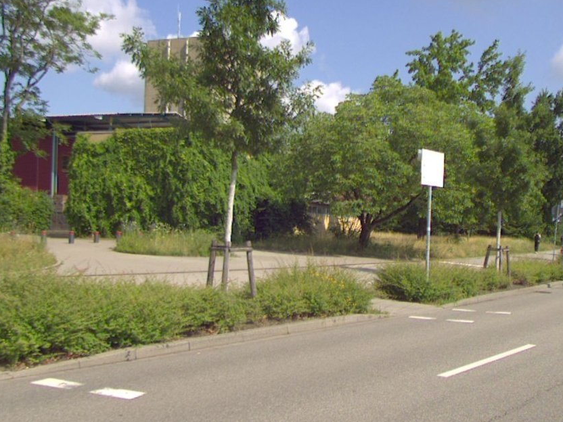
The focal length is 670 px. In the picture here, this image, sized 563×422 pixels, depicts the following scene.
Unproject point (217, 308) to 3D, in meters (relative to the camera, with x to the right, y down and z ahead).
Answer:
(-0.89, 1.32, 9.37)

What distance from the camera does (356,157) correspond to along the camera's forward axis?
2765cm

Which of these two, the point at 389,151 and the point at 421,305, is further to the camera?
the point at 389,151

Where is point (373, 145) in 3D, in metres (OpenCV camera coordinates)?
(3.79, -2.57, 27.65)

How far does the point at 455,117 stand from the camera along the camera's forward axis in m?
30.9

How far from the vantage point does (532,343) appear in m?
9.45

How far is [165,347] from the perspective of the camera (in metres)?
8.20

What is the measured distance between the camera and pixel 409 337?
9.76 m

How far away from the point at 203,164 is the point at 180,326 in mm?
25686

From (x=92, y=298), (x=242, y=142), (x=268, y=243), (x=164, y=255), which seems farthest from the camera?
(x=268, y=243)

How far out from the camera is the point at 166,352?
814cm

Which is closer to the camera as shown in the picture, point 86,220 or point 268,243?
point 268,243

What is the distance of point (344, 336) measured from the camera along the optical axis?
968 cm

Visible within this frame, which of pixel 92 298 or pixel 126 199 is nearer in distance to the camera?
pixel 92 298

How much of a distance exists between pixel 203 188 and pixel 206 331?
25.0 metres

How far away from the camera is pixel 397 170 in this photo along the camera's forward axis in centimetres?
2843

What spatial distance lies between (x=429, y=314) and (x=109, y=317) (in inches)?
273

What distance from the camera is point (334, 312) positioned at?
11745 millimetres

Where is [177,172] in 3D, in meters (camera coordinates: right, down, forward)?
(-5.29, -1.88, 34.60)

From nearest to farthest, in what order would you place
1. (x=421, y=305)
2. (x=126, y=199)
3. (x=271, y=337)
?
(x=271, y=337)
(x=421, y=305)
(x=126, y=199)

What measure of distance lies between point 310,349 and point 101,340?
260cm

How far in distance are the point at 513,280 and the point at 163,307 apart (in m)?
13.2

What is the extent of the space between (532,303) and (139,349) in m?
10.5
